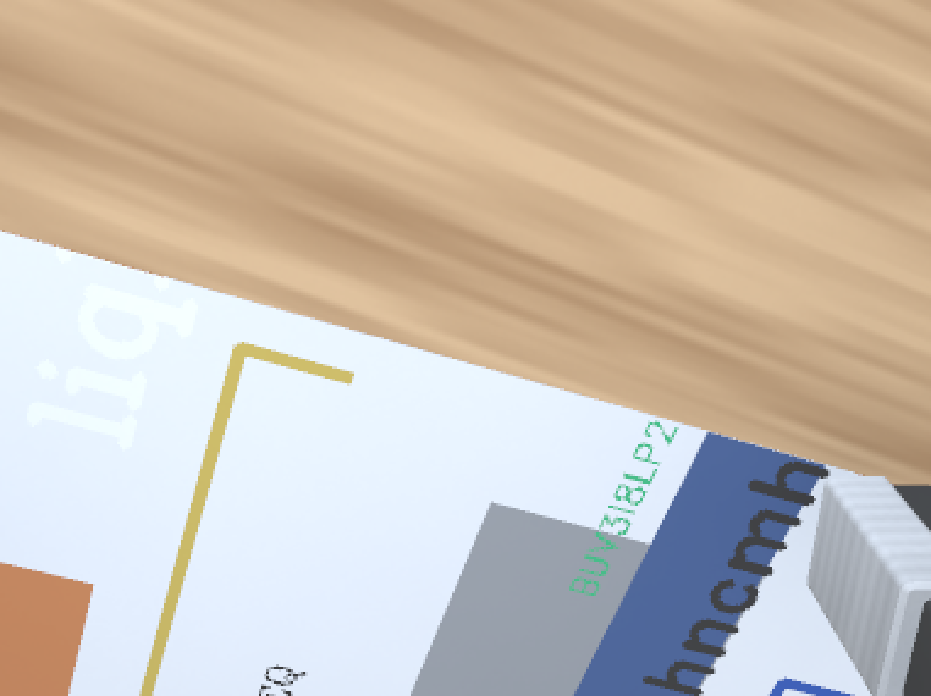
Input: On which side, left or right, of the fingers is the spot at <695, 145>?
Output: right
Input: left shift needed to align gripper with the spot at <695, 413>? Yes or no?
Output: no
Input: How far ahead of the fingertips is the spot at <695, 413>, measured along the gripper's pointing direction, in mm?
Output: approx. 7 mm
